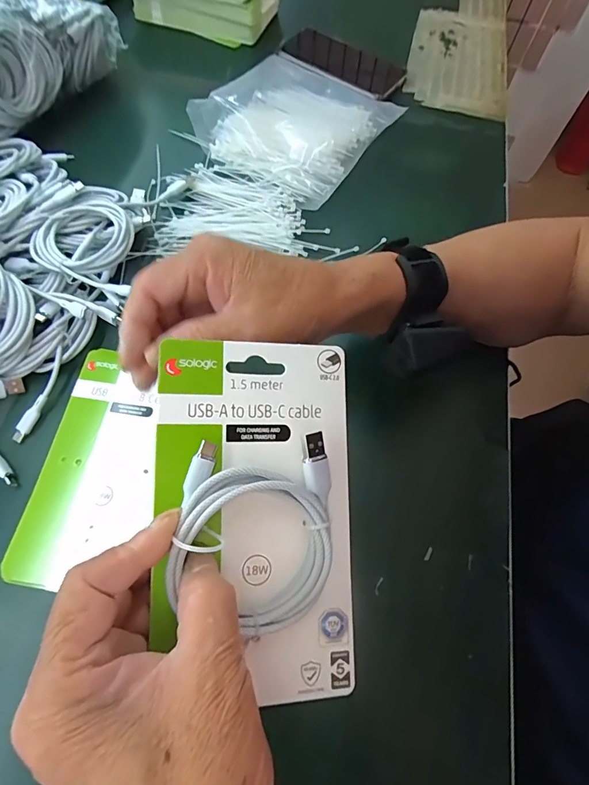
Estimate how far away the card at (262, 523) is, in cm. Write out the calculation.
Endpoints: (262, 343), (260, 705)
Physical size ≈ 18.2 cm
Size in pixels = sqrt((262 - 260)^2 + (705 - 343)^2) = 362 px
Focal length ≈ 410 px
Distance = focal length * physical size / size in pixels = 410 * 18.2 / 362 = 20.6 cm
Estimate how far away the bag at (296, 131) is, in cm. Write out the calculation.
Endpoints: (191, 99), (341, 183)
Physical size ≈ 19.7 cm
Size in pixels = sqrt((341 - 191)^2 + (183 - 99)^2) = 172 px
Distance = focal length * physical size / size in pixels = 410 * 19.7 / 172 = 47.0 cm
